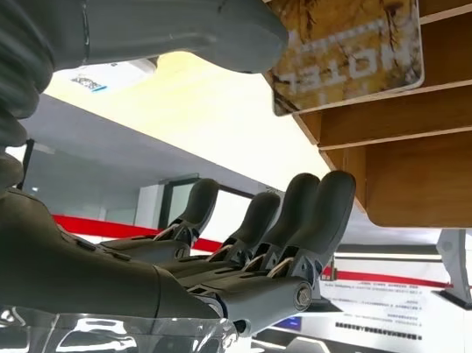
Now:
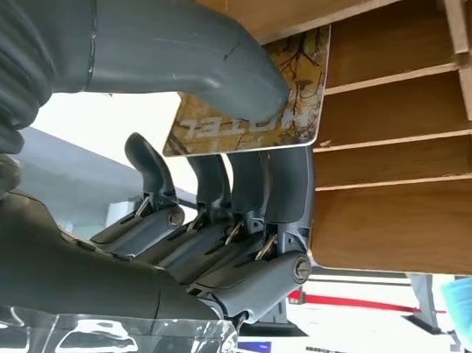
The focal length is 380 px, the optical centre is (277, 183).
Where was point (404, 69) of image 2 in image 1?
out of view
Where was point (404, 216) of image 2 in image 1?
[471, 170]
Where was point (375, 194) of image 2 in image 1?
[438, 149]
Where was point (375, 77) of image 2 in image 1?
[466, 2]
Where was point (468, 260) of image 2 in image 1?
out of view
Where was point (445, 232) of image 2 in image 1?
out of view
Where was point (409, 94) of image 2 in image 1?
out of view
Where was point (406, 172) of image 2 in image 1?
out of view
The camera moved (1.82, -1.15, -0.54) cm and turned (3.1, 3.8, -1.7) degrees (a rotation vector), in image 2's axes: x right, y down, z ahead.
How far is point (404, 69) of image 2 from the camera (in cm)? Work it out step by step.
In image 1: out of view, so can't triangulate
Depth by eye ≈ 11.8 cm
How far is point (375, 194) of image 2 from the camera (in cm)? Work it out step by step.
In image 1: (438, 149)
Lens distortion: small
With the camera's turn undone = (438, 149) rotated by (-3.1, -3.8, 1.7) degrees = (409, 175)
Shift in x = 409 − 375 = 34 px
Pixels from centre = 409 − 277 = 132 px
Depth = (focal length × move right − pixels from centre × move ahead) / shift = (380 × 1.82 − 132 × (-0.54)) / 34 = (691.6 − (-71.28)) / 34 = 762.88 / 34 = 22.4 cm
